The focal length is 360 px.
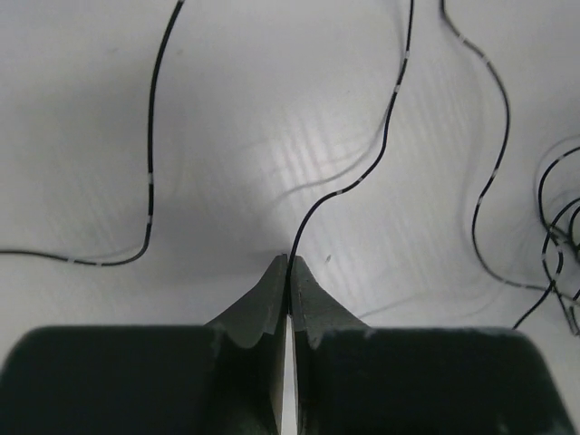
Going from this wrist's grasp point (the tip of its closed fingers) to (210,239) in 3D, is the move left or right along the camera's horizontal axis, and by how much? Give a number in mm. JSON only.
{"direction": "left", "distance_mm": 27}

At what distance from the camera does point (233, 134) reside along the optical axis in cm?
13.8

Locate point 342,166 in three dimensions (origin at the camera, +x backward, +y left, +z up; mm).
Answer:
(-146, -25, 25)

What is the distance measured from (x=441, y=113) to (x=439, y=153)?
0.66 inches

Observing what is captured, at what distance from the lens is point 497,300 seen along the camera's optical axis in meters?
0.17

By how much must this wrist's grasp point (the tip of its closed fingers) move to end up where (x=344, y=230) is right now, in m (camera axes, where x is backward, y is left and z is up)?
(-0.001, -0.029, 0.015)

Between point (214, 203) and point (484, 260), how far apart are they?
4.93 inches

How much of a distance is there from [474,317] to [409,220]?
6.0 centimetres

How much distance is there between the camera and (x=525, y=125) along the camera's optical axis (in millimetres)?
154

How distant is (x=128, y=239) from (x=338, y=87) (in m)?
0.10

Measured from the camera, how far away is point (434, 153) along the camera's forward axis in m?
0.15

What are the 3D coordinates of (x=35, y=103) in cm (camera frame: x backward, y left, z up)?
(-12.8, 8.8, 4.5)

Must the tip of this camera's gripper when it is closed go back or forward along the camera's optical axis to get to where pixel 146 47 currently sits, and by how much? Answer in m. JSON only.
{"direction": "back", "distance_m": 0.020}

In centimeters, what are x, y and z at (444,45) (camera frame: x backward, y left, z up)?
(-14.4, -6.9, 7.5)

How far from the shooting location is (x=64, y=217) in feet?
0.45

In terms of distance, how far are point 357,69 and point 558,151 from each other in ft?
0.34

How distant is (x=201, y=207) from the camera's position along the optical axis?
14.1 cm

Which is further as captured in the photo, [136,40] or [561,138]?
[561,138]

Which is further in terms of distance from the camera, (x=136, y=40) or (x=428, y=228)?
(x=428, y=228)

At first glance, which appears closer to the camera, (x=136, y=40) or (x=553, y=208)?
(x=136, y=40)

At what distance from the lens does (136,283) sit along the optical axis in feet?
0.47

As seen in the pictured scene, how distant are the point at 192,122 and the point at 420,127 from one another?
0.09 meters

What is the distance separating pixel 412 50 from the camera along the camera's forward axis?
0.467 feet

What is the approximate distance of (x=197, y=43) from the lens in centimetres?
13.2

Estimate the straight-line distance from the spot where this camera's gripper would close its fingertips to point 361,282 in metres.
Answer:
0.04
